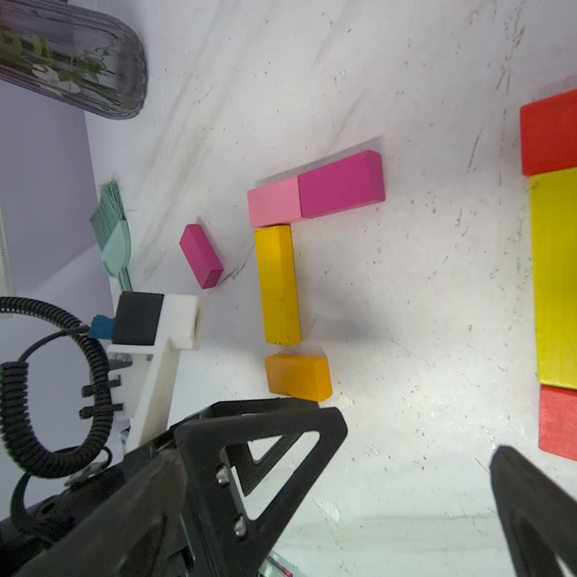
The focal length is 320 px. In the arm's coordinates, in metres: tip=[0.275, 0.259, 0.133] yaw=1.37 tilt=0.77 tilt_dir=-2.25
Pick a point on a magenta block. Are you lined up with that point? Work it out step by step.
Magenta block: at (344, 185)
Where the gripper would land, going straight down: (471, 356)
Error right in the image ≈ -0.077 m
Error up in the image ≈ 0.093 m
Image right, in the arm's axes = (cos(yaw), sin(yaw)) = (cos(1.37), sin(1.37)) = (0.199, 0.980)
Image up, in the arm's axes = (-sin(yaw), cos(yaw)) = (-0.980, 0.199)
Move = error right × image right + error up × image up = -0.077 × (0.199, 0.980) + 0.093 × (-0.980, 0.199) = (-0.106, -0.057) m
Target = tip + move = (0.275, 0.259) + (-0.106, -0.057) = (0.169, 0.202) m
Length of the move = √((-0.106)² + (-0.057)²) = 0.120 m
Lined up (within 0.02 m)? 0.120 ≥ 0.02, so no
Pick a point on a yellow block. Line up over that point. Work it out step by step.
Yellow block: at (569, 195)
Where the gripper would land, going straight down: (471, 356)
Error right in the image ≈ 0.040 m
Error up in the image ≈ 0.080 m
Image right, in the arm's axes = (cos(yaw), sin(yaw)) = (cos(1.37), sin(1.37)) = (0.199, 0.980)
Image up, in the arm's axes = (-sin(yaw), cos(yaw)) = (-0.980, 0.199)
Move = error right × image right + error up × image up = 0.040 × (0.199, 0.980) + 0.080 × (-0.980, 0.199) = (-0.070, 0.055) m
Target = tip + move = (0.275, 0.259) + (-0.070, 0.055) = (0.205, 0.314) m
Length of the move = √((-0.070)² + 0.055²) = 0.089 m
Lined up before moving (within 0.02 m)? 0.089 ≥ 0.02, so no
